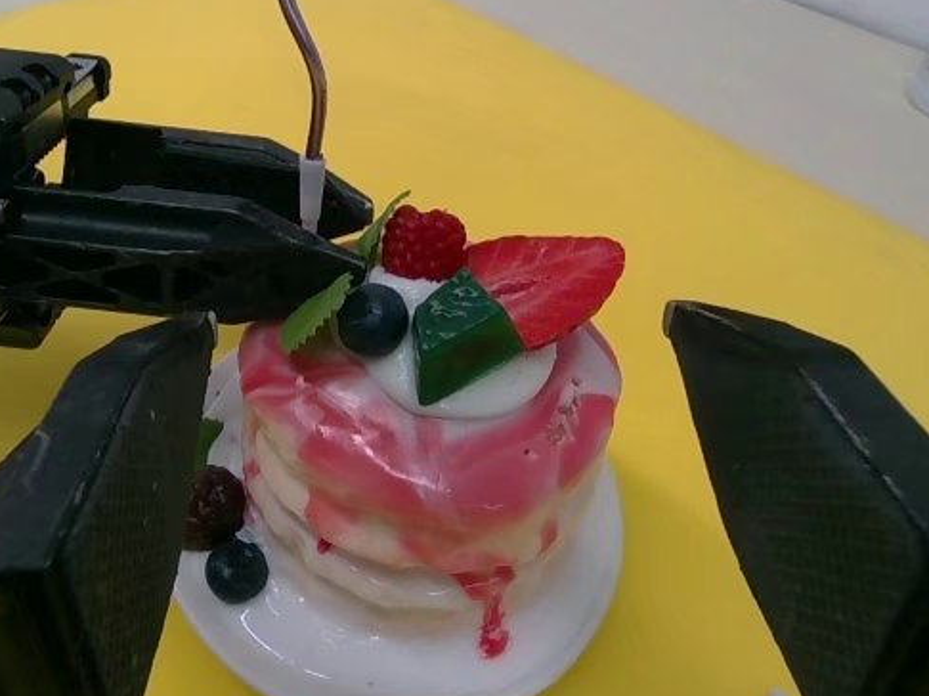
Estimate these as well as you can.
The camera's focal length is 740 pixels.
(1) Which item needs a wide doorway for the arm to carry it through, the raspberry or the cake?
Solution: The cake.
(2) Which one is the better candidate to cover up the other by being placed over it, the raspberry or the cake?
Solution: The cake.
